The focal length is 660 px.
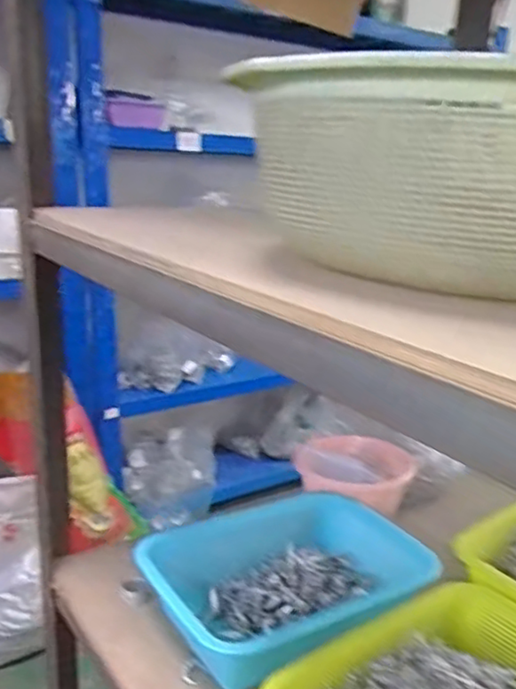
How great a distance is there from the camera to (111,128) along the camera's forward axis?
76.49 inches

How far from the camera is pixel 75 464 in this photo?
1835 mm

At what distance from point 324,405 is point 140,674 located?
82.32 inches

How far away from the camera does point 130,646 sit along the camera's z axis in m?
0.618

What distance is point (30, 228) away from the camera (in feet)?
2.000

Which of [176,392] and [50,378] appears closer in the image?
[50,378]

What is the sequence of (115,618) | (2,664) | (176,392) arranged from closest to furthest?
(115,618)
(2,664)
(176,392)

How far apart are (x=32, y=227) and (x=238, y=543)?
37.6cm

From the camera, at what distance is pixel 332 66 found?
0.303 metres

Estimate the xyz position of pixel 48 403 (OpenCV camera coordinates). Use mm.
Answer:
(-214, 61, 694)

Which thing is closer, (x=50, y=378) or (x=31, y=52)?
(x=31, y=52)

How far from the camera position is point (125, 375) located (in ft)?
7.666

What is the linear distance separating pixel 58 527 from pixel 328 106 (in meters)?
0.574

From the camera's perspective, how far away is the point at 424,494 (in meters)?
0.872

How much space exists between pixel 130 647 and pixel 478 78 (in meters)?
0.558

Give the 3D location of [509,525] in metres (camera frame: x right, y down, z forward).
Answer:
(0.280, 0.202, 0.712)

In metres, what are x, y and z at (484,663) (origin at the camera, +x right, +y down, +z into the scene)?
(0.189, 0.266, 0.526)

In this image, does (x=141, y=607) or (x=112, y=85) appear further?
(x=112, y=85)

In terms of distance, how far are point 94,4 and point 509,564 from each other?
5.992 feet

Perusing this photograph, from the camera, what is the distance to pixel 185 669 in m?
0.585

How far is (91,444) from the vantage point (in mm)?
1961

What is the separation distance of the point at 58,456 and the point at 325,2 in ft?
2.455

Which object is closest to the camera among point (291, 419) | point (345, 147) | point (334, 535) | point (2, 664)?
point (345, 147)
